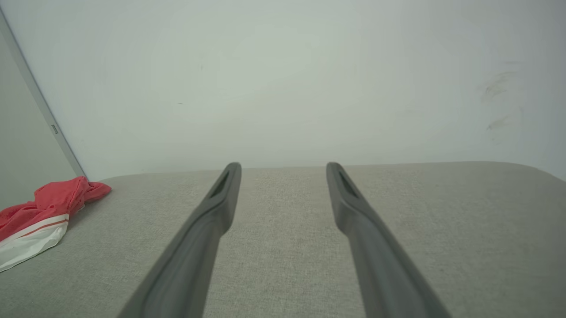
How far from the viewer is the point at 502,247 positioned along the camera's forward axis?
0.229 meters

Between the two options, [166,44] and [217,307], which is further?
[166,44]

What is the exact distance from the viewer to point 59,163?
0.831m

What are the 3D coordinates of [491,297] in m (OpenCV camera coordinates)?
(0.193, 0.131, 0.186)

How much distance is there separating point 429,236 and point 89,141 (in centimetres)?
112.7

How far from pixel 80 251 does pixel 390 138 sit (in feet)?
2.262

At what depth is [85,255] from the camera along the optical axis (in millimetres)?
312

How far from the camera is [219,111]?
25.85 inches

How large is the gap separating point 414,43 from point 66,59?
1082 millimetres

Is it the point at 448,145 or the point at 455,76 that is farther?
the point at 448,145

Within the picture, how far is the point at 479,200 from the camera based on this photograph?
301 millimetres

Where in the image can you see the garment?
(40, 216)

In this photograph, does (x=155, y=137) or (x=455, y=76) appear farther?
(x=155, y=137)

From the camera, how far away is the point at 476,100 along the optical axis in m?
0.497

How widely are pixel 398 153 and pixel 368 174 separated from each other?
24.1 cm

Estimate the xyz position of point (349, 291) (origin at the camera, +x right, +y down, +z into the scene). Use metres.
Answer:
(0.067, 0.135, 0.212)

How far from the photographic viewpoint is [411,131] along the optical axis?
0.558 meters

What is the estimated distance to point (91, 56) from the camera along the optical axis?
2.240 ft
